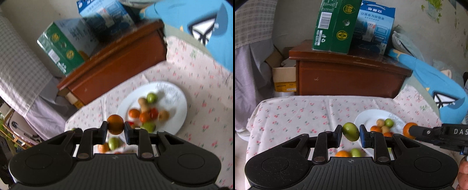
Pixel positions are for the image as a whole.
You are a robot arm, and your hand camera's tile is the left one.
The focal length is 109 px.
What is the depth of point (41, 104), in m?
0.55
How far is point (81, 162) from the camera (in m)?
0.05
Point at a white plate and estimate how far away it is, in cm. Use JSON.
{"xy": [177, 105], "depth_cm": 23.8}
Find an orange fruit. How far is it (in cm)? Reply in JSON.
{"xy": [115, 124], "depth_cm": 13.7}
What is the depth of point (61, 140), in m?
0.08
